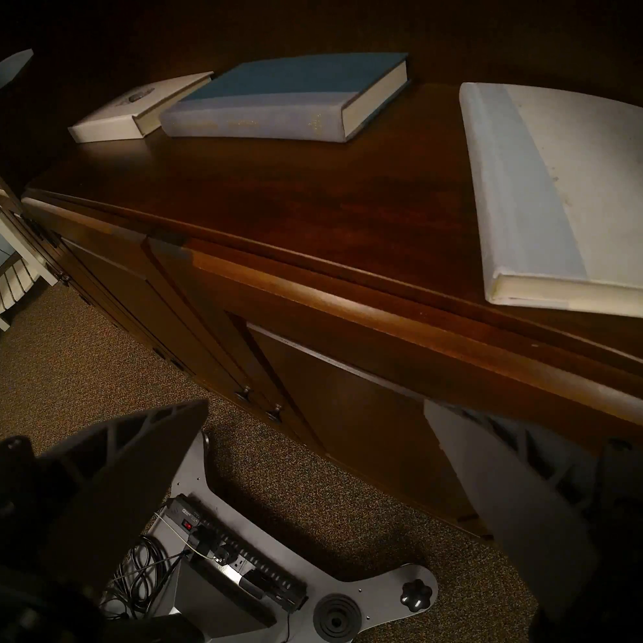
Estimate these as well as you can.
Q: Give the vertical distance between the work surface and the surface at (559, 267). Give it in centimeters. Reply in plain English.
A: Its height is 2.2 centimeters.
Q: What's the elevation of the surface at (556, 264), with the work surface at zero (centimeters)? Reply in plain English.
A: It's 2.1 centimeters up.
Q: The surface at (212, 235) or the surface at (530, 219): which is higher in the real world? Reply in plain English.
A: It's the surface at (530, 219).
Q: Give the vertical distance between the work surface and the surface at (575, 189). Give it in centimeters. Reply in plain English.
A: Its height is 2.1 centimeters.
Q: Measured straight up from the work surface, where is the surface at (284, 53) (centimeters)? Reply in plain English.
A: Its height is 3.7 centimeters.
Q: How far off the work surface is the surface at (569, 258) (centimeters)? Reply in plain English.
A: Its height is 2.2 centimeters.
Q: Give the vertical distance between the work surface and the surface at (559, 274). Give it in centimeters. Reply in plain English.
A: Its height is 2.2 centimeters.
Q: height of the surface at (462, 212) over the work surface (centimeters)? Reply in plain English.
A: It's 0.0 centimeters up.
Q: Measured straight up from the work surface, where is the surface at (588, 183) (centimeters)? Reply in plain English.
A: Its height is 2.2 centimeters.
